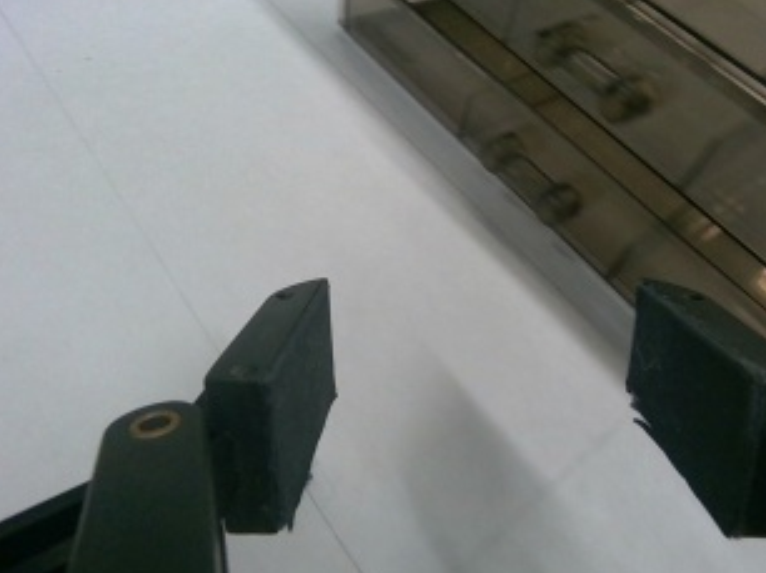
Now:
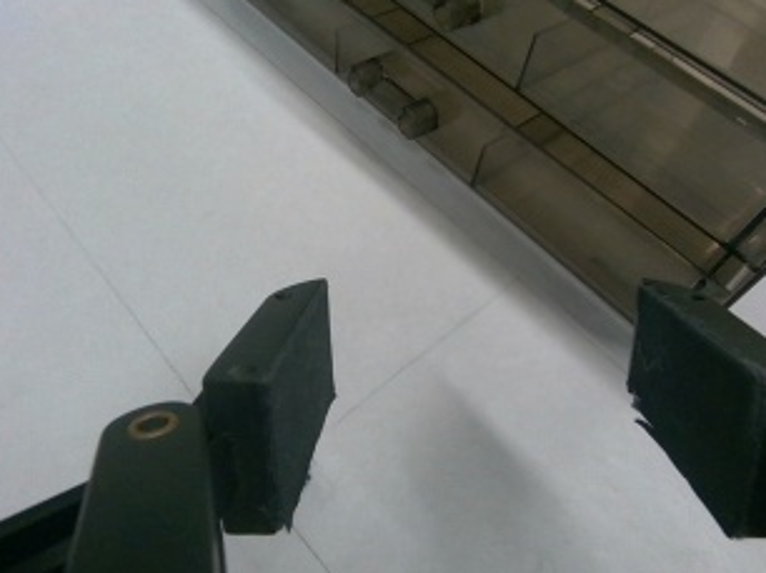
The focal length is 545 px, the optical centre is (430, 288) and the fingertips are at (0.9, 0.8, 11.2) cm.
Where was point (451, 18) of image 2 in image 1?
[619, 110]
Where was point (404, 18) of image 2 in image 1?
[553, 98]
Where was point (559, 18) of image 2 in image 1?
[738, 118]
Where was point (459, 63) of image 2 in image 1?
[611, 151]
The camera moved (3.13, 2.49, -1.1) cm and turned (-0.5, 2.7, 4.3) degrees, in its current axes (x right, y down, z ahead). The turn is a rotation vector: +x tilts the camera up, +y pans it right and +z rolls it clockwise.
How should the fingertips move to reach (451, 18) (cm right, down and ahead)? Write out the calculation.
In image 1: (619, 110)
Lens distortion: small
Corrected for the turn = (619, 110) rotated by (0.5, -2.7, -4.3) degrees = (577, 95)
Shift in x = 577 − 451 = 126 px
Pixels from centre = 577 − 430 = 147 px
Depth = (focal length × move right − pixels from centre × move ahead) / shift = (545 × 3.13 − 147 × (-1.1)) / 126 = (1705.85 − (-161.7)) / 126 = 1867.55 / 126 = 14.8 cm
Right of the camera = (x − centre x) × depth / focal length = (451 − 430) × 14.8 / 545 = 0.6 cm
Down from the camera = (y − centre y) × depth / focal length = (18 − 288) × 14.8 / 545 = -7.3 cm
Offset = (right, down, depth) − fingertips = (0.6, -7.3, 14.8) − (0.9, 0.8, 11.2) = (-0.3, -8.1, 3.6) cm
If I closed now, would that point be between the fingertips? no
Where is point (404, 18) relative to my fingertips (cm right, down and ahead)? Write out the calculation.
In image 1: (553, 98)
Lens distortion: small
Corrected for the turn = (553, 98) rotated by (0.5, -2.7, -4.3) degrees = (512, 87)
Shift in x = 512 − 404 = 108 px
Pixels from centre = 512 − 430 = 82 px
Depth = (focal length × move right − pixels from centre × move ahead) / shift = (545 × 3.13 − 82 × (-1.1)) / 108 = (1705.85 − (-90.2)) / 108 = 1796.05 / 108 = 16.6 cm
Right of the camera = (x − centre x) × depth / focal length = (404 − 430) × 16.6 / 545 = -0.8 cm
Down from the camera = (y − centre y) × depth / focal length = (18 − 288) × 16.6 / 545 = -8.2 cm
Offset = (right, down, depth) − fingertips = (-0.8, -8.2, 16.6) − (0.9, 0.8, 11.2) = (-1.7, -9.0, 5.4) cm
If I closed now, would that point be between the fingertips? no
